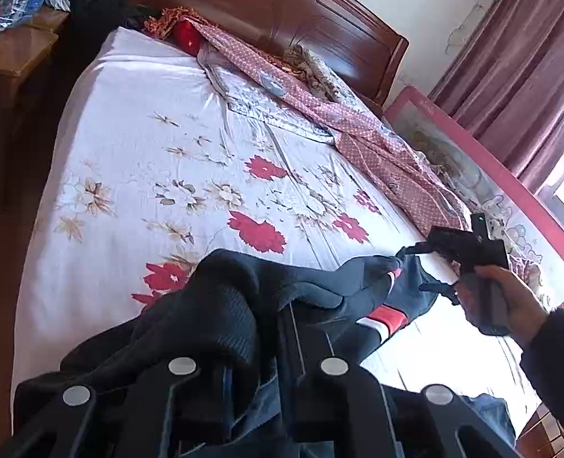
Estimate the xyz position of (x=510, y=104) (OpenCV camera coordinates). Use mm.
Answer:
(1678, -870, 1954)

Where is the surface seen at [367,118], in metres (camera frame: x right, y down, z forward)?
(0.360, -0.451, 1.339)

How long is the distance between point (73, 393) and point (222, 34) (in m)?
1.39

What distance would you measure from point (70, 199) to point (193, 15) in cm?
110.1

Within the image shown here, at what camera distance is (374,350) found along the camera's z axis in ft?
1.56

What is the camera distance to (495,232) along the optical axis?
4.324ft

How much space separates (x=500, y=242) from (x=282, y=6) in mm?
1743

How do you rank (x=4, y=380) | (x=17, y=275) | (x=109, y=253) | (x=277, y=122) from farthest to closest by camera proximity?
(x=277, y=122) → (x=17, y=275) → (x=4, y=380) → (x=109, y=253)

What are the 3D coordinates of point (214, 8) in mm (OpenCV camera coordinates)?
(-323, -1128, 1468)

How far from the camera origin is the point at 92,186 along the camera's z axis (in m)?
0.40

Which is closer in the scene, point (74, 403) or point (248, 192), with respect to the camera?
point (74, 403)

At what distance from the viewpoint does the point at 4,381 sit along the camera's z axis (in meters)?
0.50

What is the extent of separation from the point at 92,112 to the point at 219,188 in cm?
27.5

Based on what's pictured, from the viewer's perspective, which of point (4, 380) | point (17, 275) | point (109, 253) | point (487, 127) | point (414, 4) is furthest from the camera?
point (487, 127)

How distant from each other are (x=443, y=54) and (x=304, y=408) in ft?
9.62

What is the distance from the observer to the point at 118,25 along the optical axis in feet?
3.27

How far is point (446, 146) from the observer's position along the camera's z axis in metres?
1.81

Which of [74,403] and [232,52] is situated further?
[232,52]

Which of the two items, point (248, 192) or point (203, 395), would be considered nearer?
point (203, 395)

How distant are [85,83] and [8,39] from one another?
370mm

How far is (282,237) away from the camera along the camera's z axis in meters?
0.57

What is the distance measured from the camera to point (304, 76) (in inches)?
59.80

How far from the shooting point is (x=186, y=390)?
2.88 inches
